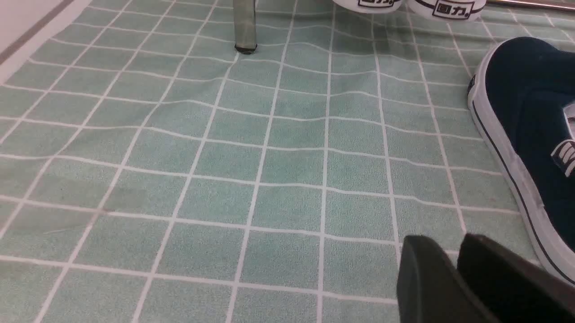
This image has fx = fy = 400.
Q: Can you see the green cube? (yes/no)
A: no
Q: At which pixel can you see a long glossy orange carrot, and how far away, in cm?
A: I can't find the long glossy orange carrot in this picture.
